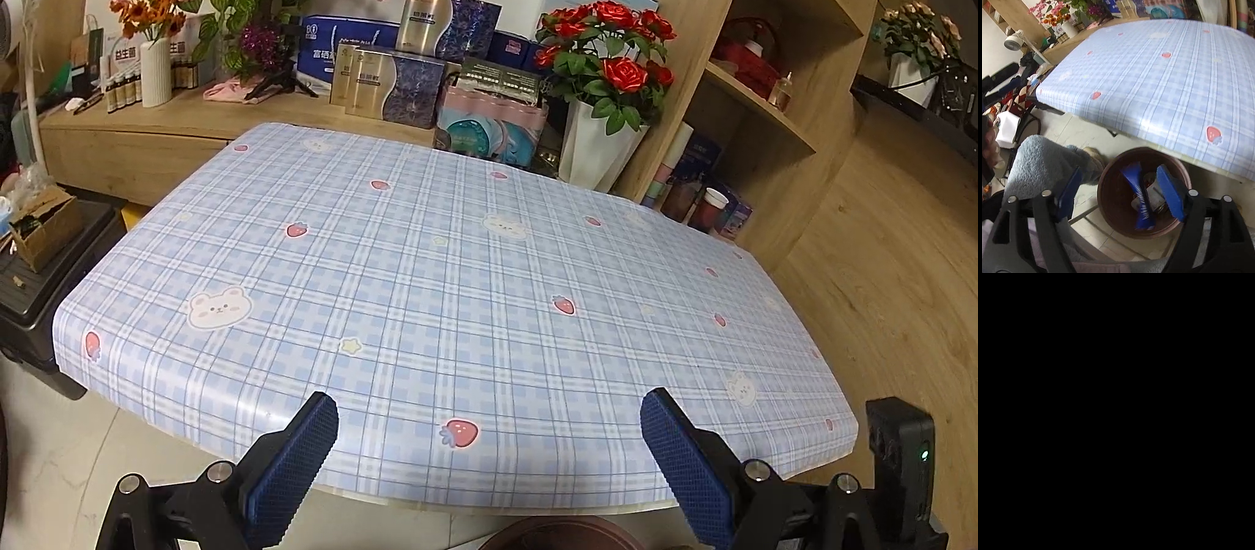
Q: What is the depth value of the brown bin located at (x=1111, y=210)? Roughly is fine.
A: ~14 inches.
Q: Which lies at a shorter distance from the camera: the point at (x=1218, y=83) or the point at (x=1062, y=165)?
A: The point at (x=1218, y=83).
Q: Need depth of the point at (x=1146, y=96) from the camera. Roughly is fine.
A: ~9 inches.
Q: Could you work out the distance between the point at (x=1146, y=96) and the brown bin located at (x=1111, y=210)? Roughly is fine.
A: ~13 inches.
Q: From the camera's point of view, which is nearer: the point at (x=1104, y=147) or the point at (x=1106, y=88)?
A: The point at (x=1106, y=88).
Q: How far from the camera would you say the point at (x=1027, y=106) is? Roughly is fine.
A: ~57 inches.
Q: From this vantage point, how far off is the point at (x=1028, y=79)? Roughly is fine.
A: ~51 inches.
